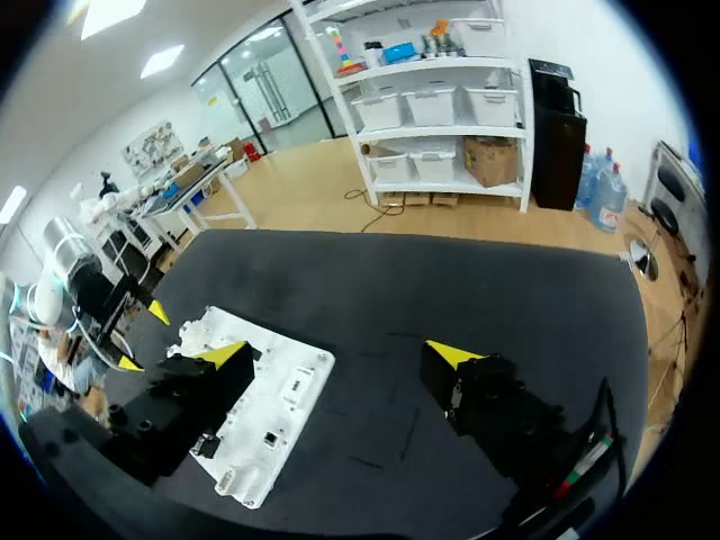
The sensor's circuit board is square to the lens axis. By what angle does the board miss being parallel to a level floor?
44°.

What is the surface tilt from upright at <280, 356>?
89°.

